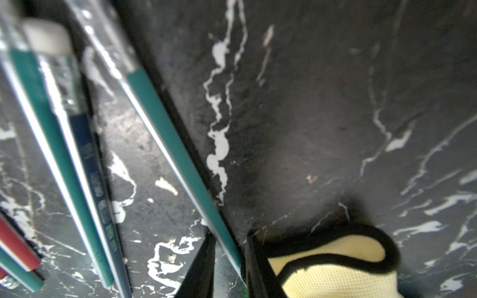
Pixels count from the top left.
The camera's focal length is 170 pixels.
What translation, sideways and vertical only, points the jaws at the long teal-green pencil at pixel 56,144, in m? left: 0.056, up: 0.066
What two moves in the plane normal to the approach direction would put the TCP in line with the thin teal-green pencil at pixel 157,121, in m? left: 0.023, up: 0.073
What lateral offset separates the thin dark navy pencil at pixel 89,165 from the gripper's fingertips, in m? left: 0.050
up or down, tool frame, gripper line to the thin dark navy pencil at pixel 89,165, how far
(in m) up: 0.058
